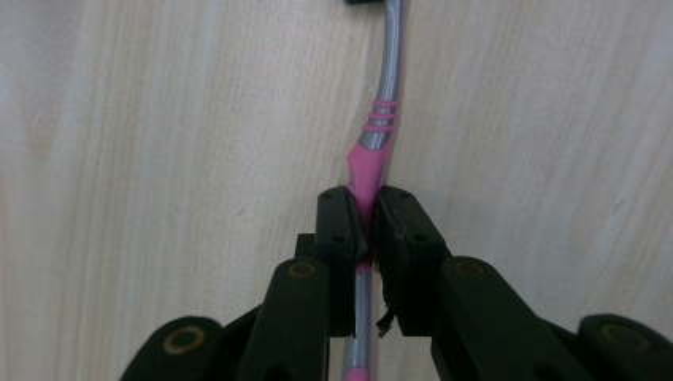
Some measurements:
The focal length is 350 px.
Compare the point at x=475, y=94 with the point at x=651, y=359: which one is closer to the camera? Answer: The point at x=651, y=359
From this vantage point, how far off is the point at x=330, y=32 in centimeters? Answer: Roughly 10 centimeters
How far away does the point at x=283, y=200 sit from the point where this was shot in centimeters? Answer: Roughly 11 centimeters
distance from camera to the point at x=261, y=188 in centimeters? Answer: Roughly 11 centimeters
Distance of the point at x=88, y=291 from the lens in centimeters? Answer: Roughly 12 centimeters
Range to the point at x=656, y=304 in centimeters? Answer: Roughly 11 centimeters
